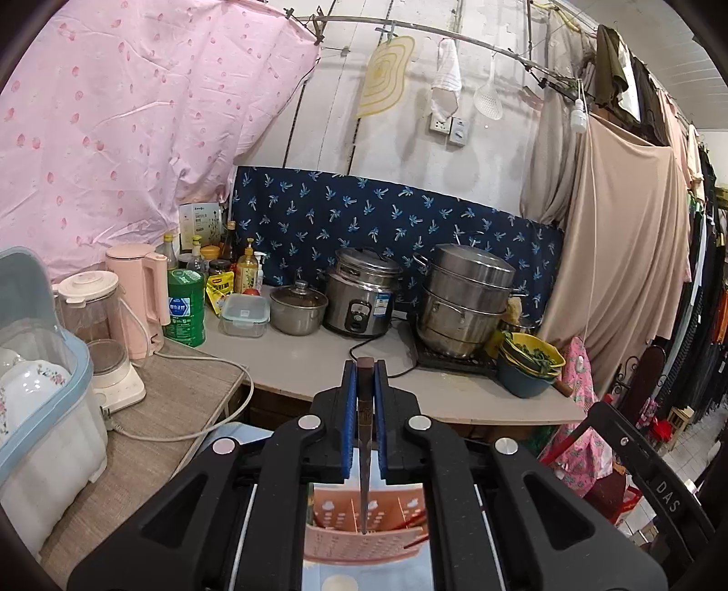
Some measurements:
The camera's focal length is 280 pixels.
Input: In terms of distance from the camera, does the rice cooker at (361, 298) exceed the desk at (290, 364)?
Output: yes
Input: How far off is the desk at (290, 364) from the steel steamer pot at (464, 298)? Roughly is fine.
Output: approximately 0.51 m
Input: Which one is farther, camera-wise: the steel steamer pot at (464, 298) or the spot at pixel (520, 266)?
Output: the spot at pixel (520, 266)
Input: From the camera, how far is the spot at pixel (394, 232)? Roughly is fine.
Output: approximately 1.07 m
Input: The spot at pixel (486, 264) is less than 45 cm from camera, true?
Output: no
